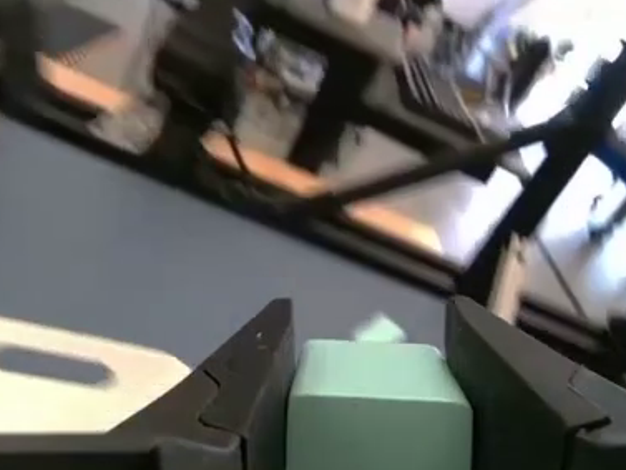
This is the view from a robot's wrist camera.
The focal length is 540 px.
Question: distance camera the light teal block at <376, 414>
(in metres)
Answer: About 0.080 metres.

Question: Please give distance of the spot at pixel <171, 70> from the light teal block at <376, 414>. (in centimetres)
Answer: That's roughly 49.3 centimetres.

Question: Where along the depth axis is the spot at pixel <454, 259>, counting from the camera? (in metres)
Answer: Roughly 0.651 metres from the viewpoint.

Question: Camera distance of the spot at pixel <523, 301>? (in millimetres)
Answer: Looks like 659 millimetres.

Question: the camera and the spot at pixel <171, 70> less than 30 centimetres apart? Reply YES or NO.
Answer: NO

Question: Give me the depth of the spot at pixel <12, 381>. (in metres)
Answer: The spot at pixel <12, 381> sits about 0.255 metres away.

